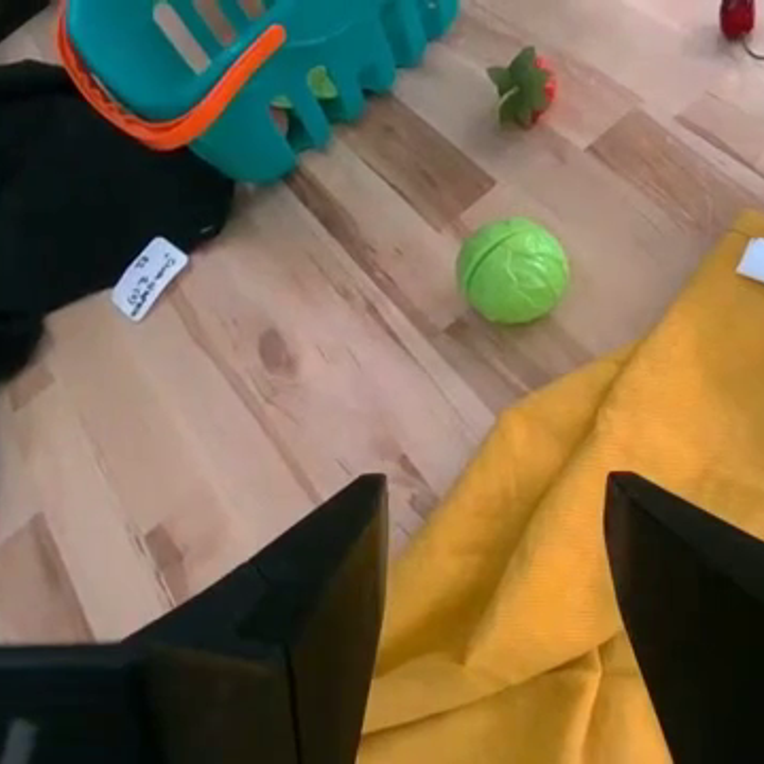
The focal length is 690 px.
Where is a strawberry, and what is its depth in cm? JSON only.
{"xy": [523, 85], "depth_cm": 36.3}
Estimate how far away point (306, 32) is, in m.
0.347
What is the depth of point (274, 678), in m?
0.056
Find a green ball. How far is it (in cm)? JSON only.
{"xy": [514, 270], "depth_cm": 30.9}
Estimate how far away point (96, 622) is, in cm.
33.9
